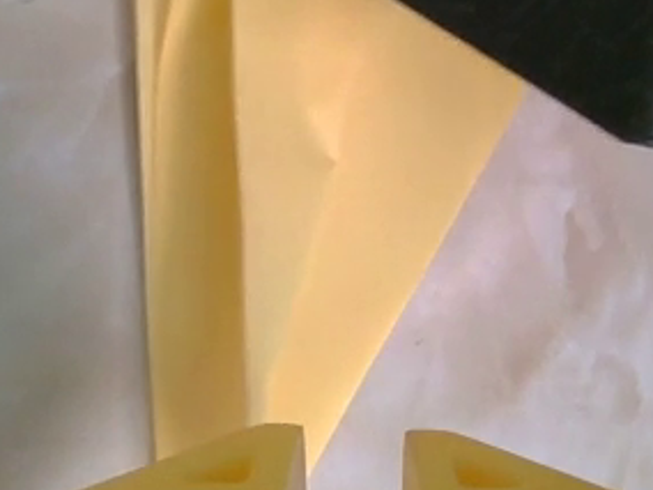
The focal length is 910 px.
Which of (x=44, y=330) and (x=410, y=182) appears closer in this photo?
(x=44, y=330)

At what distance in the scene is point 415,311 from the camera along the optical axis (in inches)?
5.93

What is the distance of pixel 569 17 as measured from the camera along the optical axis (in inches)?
3.12

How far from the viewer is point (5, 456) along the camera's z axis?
11.2 centimetres

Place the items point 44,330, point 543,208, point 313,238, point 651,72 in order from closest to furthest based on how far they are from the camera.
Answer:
point 651,72 < point 44,330 < point 313,238 < point 543,208

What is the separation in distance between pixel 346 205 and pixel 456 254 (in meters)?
0.026

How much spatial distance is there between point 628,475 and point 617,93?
0.129 metres

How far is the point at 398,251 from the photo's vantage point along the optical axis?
5.83 inches

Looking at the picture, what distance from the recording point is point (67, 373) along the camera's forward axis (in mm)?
116

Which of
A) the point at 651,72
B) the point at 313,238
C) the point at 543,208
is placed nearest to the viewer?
the point at 651,72

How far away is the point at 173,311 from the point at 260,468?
0.045m

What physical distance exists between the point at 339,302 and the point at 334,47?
0.039m

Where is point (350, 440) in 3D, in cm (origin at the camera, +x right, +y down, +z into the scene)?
(0.4, 3.0, 14.3)

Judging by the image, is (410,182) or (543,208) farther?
(543,208)

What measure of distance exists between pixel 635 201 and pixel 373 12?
0.079 m

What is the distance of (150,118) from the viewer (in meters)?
0.121

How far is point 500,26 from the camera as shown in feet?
0.278

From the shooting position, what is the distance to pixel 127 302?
120 millimetres

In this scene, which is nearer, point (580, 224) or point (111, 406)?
point (111, 406)

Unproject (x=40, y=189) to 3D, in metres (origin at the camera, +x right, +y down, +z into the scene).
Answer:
(-0.035, -0.007, 0.113)

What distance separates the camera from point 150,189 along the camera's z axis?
12.1cm

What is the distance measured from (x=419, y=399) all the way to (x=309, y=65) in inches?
2.26

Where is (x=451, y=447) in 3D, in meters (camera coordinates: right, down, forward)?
(0.012, 0.019, 0.087)
